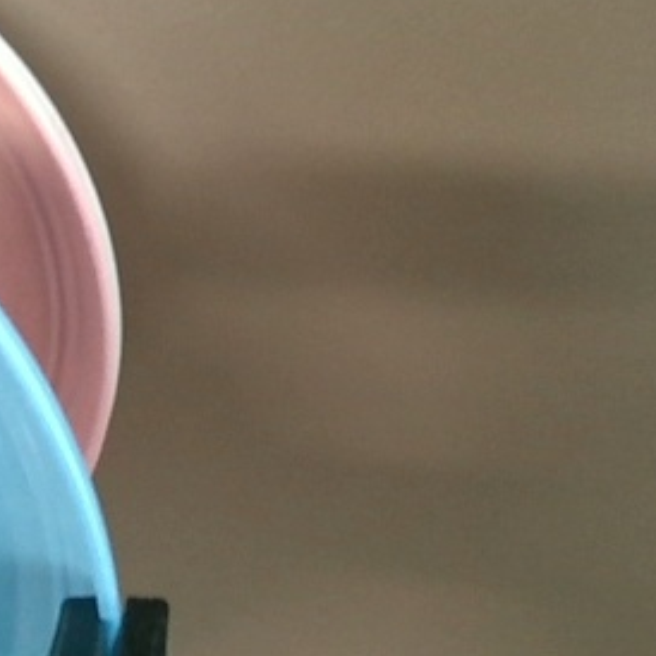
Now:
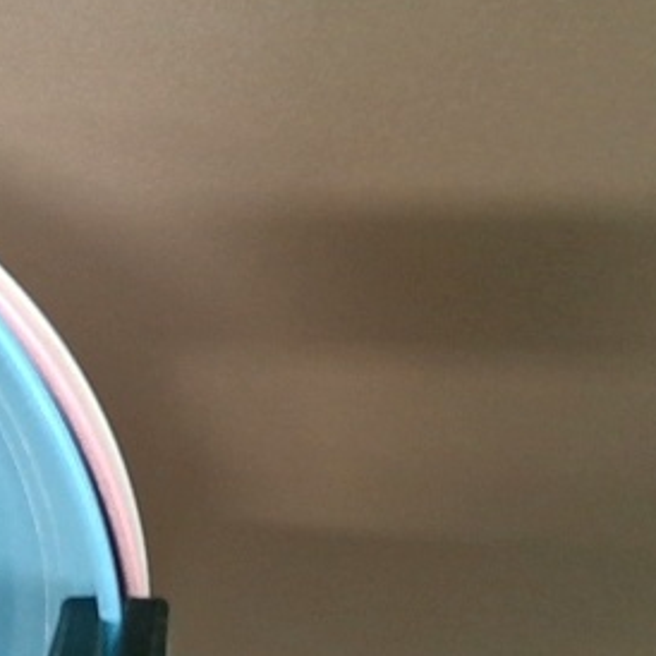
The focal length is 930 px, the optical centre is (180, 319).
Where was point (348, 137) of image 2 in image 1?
out of view
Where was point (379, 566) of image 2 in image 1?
[319, 311]
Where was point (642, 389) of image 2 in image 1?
[542, 163]
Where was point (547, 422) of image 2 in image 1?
[462, 190]
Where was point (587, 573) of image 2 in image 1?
[489, 321]
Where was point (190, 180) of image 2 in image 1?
out of view
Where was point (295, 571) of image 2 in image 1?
[249, 314]
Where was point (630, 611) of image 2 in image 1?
[522, 355]
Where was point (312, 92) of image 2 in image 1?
out of view
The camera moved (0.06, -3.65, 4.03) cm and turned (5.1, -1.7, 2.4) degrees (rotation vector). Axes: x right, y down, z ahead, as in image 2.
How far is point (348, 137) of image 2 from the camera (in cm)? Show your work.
Same point in image 1: out of view, so can't triangulate
Depth ≈ 18.4 cm
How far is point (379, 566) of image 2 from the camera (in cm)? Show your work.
Same point in image 1: (319, 311)
Lens distortion: small
Without the rotation = (319, 311) rotated by (-5.1, 1.7, -2.4) degrees = (349, 388)
Disparity in y = 388 − 566 = -178 px
Pixels from centre = 388 − 319 = 69 px
Depth = (focal length × move down − pixels from centre × move ahead) / disparity = (930 × (-3.65) − 69 × 4.03) / (-178) = (-3394.5 − 278.07) / (-178) = -3672.57 / (-178) = 20.6 cm
